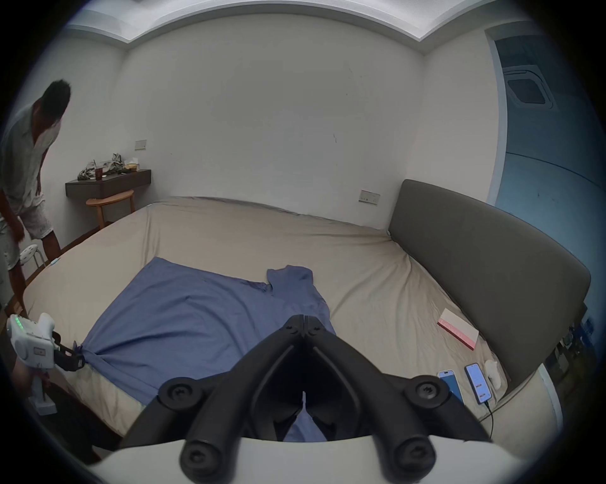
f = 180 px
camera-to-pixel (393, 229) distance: 139 centimeters
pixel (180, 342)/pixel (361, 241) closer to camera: pixel (180, 342)
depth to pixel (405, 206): 125 centimeters
